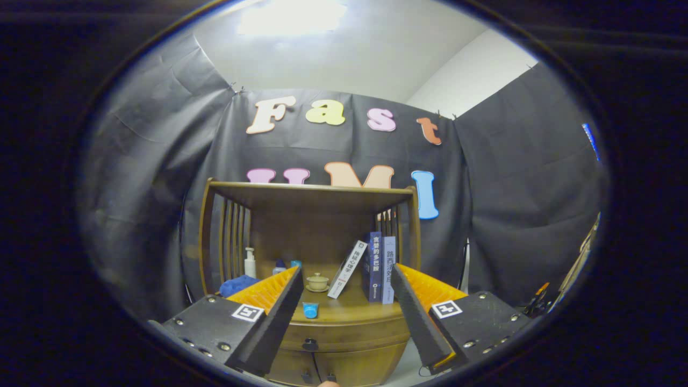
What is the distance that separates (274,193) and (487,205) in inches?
43.11

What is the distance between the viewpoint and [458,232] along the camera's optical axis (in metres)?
0.894

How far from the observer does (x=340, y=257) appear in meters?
0.691

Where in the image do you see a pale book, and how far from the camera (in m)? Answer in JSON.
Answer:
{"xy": [346, 277], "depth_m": 0.510}

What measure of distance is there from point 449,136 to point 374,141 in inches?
26.20

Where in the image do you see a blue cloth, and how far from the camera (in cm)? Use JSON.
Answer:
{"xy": [236, 285], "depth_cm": 38.6}

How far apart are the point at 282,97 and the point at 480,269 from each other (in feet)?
5.840

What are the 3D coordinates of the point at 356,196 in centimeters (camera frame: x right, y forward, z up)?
(2.3, 46.5, 1.3)

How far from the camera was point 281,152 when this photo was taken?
79.7 cm

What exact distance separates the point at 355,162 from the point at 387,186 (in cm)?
21.4

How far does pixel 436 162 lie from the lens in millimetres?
987

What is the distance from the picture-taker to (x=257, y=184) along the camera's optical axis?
38.2 centimetres

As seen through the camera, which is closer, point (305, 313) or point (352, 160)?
point (305, 313)

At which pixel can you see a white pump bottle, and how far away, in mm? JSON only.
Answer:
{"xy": [250, 263], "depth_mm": 531}

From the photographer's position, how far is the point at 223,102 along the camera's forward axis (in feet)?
2.493

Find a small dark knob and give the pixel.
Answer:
(310, 344)

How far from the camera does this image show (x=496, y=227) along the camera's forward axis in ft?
2.361

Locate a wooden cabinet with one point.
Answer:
[344,344]

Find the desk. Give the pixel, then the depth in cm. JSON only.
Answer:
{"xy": [349, 312], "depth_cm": 39.4}

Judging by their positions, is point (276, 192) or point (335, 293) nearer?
point (276, 192)

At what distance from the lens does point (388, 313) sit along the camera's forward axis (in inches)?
14.50

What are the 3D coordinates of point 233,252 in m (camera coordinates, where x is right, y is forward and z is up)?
(-0.382, 0.471, -0.197)

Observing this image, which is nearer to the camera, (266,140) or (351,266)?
(351,266)
